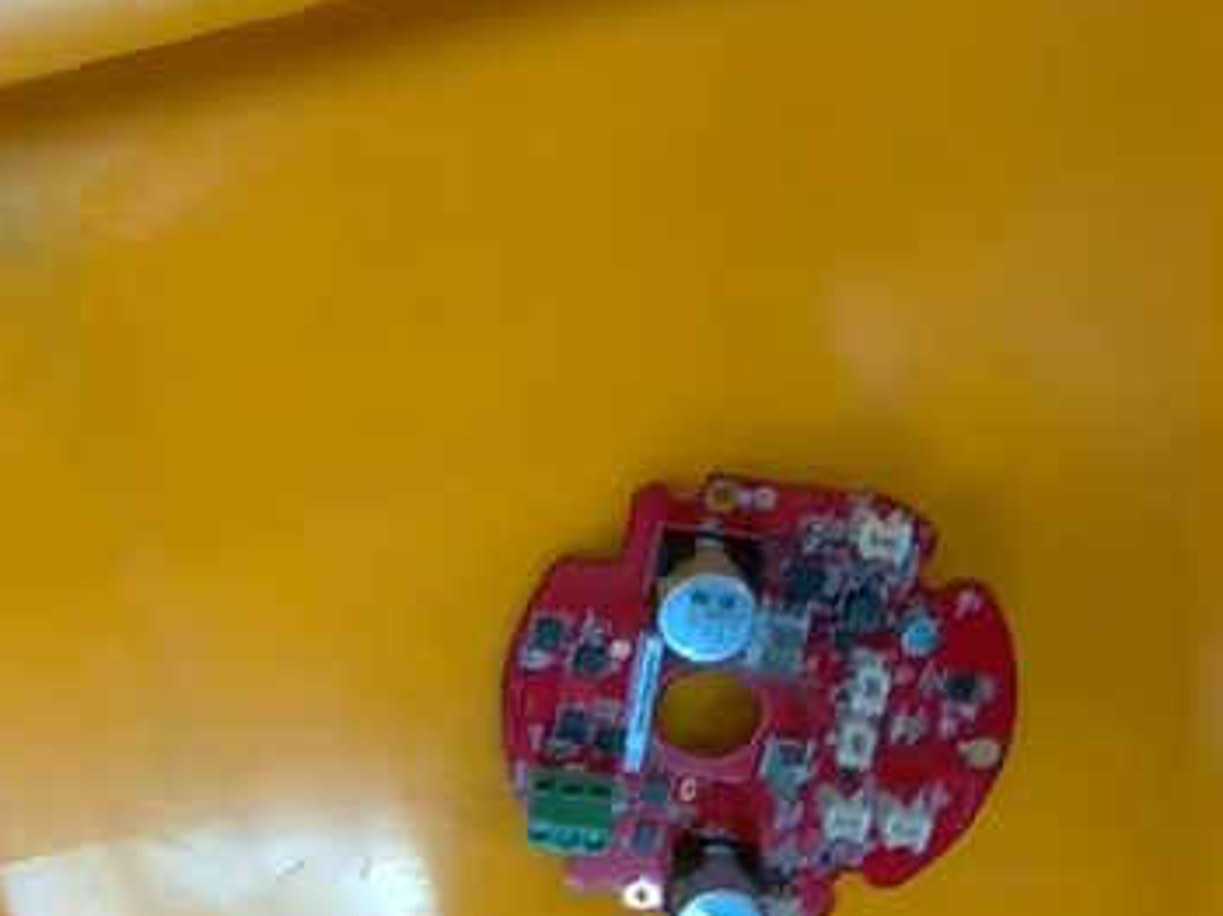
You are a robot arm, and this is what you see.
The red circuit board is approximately 4 inches in width.
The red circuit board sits 10 inches from the camera.
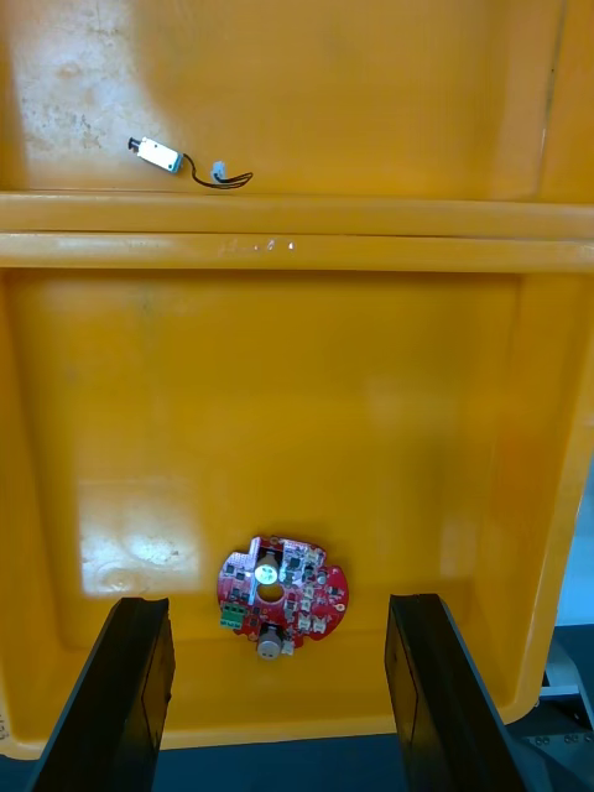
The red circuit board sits 13 inches from the camera.
